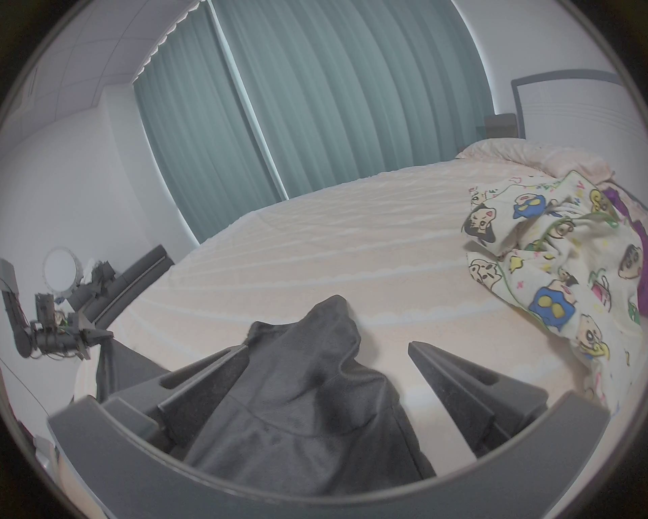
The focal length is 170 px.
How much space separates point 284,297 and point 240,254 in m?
0.339

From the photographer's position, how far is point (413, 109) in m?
0.899

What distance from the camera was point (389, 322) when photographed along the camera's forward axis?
6.50 inches

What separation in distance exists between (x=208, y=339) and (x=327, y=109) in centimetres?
146.9

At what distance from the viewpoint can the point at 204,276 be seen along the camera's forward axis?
18.65 inches

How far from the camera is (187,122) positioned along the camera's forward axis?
118.9 cm

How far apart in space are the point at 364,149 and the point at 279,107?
0.743 metres

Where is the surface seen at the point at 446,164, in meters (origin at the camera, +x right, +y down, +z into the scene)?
(0.605, -0.467, 0.687)

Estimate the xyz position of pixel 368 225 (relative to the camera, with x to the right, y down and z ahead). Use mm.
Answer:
(98, -74, 375)

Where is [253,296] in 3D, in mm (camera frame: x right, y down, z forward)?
(-123, 65, 290)

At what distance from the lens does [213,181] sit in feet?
5.172

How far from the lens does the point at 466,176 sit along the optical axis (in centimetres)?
44.9

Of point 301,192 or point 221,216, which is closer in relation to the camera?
point 301,192

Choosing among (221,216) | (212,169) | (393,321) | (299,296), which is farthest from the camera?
(221,216)

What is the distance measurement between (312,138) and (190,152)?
1.380 metres

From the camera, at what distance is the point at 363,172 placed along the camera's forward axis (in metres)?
1.235

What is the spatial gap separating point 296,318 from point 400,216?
0.997ft

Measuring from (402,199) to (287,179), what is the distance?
121.8 cm

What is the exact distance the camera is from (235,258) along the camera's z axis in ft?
1.641

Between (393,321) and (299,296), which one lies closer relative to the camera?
(393,321)

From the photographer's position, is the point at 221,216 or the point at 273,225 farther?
the point at 221,216

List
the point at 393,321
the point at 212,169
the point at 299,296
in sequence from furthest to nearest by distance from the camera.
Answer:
the point at 212,169, the point at 299,296, the point at 393,321

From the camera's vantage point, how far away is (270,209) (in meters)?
1.076
